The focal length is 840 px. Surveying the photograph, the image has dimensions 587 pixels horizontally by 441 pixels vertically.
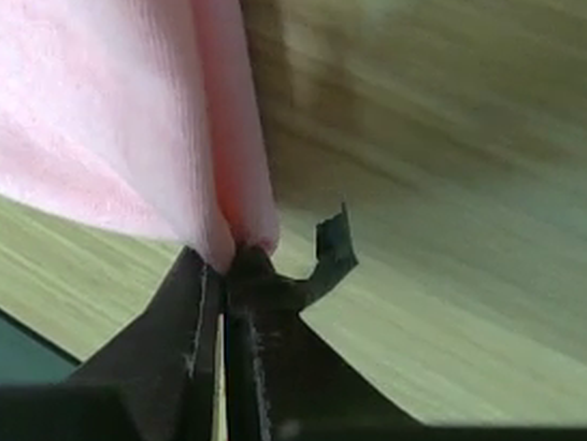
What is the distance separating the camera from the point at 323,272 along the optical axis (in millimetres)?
147

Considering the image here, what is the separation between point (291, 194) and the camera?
14.7 cm

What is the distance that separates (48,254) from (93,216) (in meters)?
0.085

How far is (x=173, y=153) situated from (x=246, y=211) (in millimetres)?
17

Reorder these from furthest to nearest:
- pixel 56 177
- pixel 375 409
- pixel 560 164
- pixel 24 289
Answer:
pixel 24 289 > pixel 56 177 > pixel 560 164 > pixel 375 409

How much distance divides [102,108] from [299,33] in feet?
0.134

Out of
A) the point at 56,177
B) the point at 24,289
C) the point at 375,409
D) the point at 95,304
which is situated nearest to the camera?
the point at 375,409

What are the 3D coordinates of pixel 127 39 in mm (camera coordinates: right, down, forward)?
(-22, -25, 112)

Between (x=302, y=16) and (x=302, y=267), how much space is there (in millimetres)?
64

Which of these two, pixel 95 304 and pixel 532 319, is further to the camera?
pixel 95 304

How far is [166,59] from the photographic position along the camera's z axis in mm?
111

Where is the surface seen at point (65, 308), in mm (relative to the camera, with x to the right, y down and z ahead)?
(-76, 29, 280)

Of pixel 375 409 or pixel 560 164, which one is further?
pixel 560 164

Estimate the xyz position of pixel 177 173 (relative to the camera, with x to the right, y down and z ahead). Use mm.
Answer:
(-17, -7, 125)

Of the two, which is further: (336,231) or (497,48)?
(336,231)

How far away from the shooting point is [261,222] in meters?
0.136

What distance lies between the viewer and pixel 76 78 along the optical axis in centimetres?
13.8

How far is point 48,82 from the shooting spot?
14.4 centimetres

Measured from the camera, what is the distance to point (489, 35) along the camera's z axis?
97 millimetres

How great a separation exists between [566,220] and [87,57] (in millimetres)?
75

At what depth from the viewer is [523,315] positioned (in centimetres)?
13.7

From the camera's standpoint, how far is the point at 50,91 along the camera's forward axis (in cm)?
14.6

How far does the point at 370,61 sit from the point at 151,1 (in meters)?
0.030
